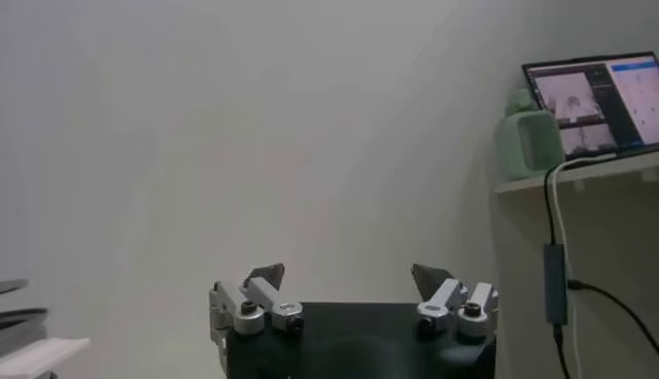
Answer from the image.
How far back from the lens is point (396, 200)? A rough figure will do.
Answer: approx. 68 cm
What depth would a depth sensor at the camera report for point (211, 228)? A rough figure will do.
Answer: approx. 63 cm
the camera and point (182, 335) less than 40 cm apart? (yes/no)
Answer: no
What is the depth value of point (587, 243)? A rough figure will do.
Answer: approx. 69 cm
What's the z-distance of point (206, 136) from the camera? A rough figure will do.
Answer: approx. 64 cm
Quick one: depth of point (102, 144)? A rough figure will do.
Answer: approx. 61 cm
